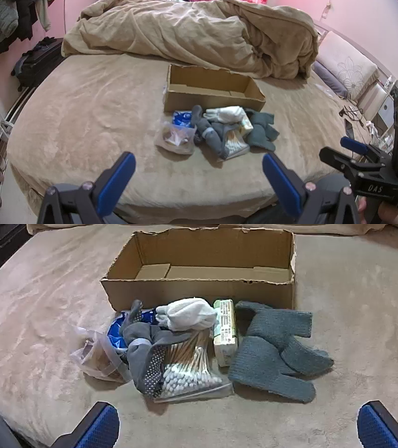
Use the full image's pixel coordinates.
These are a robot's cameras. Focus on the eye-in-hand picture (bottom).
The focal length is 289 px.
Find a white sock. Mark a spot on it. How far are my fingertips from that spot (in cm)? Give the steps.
Where the fingertips would meet: at (240, 398), depth ≈ 12.9 cm
White sock: at (186, 313), depth ≈ 28.8 cm
Ahead = object depth - fingertip depth = 28.8 - 12.9 = 15.9 cm
Right of the fingertips ≈ -5.3 cm
Down from the fingertips ≈ -4.2 cm
Distance = √(ahead² + right² + down²) = √(15.9² + (-5.3)² + (-4.2)²) = 17.3 cm
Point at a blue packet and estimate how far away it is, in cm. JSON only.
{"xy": [116, 335], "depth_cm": 35.1}
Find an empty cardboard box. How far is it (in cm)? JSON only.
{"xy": [196, 288], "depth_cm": 33.9}
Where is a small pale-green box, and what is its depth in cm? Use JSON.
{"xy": [227, 335], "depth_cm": 30.5}
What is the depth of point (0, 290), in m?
0.496
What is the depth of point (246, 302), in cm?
33.5
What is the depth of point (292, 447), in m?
0.269
